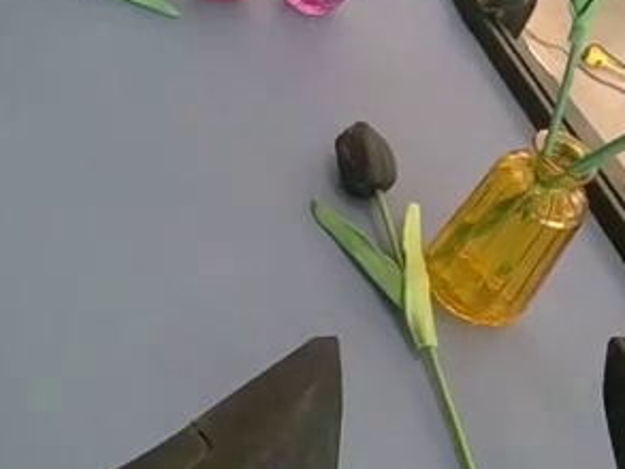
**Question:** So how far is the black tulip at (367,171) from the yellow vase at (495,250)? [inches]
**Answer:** It comes to 3.7 in.

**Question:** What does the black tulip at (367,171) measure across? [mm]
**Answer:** Roughly 34 mm.

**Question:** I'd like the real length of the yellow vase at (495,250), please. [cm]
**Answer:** Best guess, 11.8 cm.

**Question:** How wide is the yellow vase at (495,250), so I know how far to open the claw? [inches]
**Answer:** I'd estimate 2.3 in.

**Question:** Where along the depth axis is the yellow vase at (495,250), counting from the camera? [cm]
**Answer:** Roughly 37.3 cm from the viewpoint.

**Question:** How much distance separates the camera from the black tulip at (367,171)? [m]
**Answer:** Its depth is about 0.410 m.

